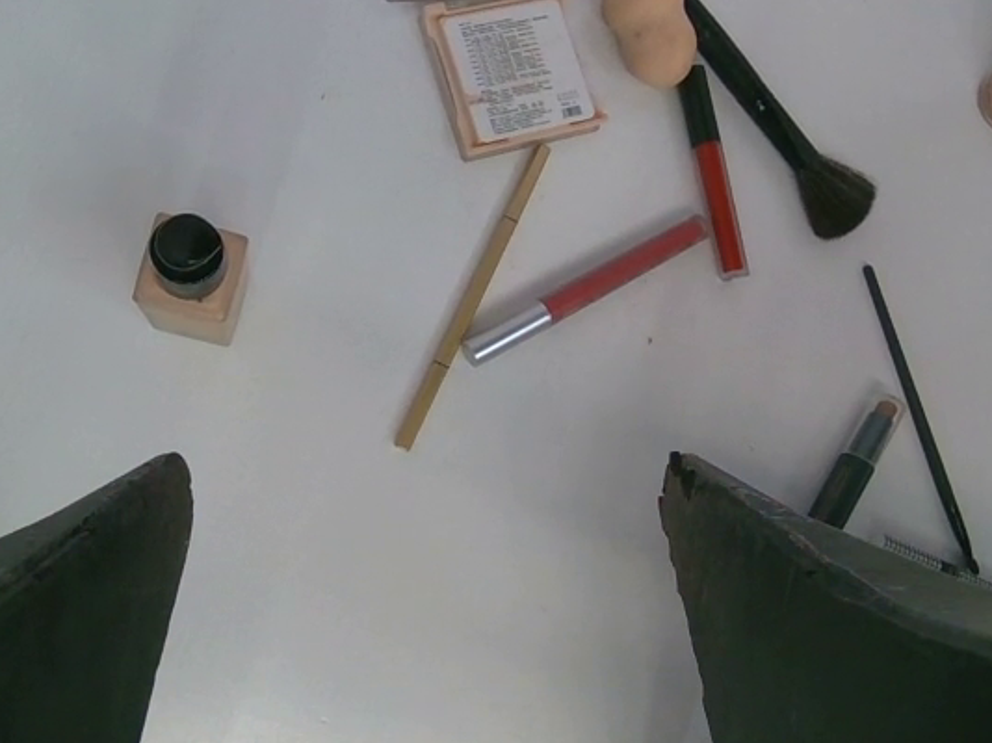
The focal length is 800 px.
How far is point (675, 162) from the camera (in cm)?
38.6
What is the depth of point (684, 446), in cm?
37.2
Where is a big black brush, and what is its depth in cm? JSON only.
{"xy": [836, 190], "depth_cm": 38.6}
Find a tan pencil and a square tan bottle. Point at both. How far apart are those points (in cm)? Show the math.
Tan pencil: pixel (502, 234), depth ~ 35.9 cm
Square tan bottle: pixel (190, 283), depth ~ 24.4 cm
Gap across the image ~ 11.1 cm
Depth gap = 35.9 - 24.4 = 11.5 cm
Straight-line distance = sqrt(gap across the image**2 + depth gap**2) = sqrt(11.1**2 + 11.5**2) = 16.0 cm
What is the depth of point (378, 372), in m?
0.343
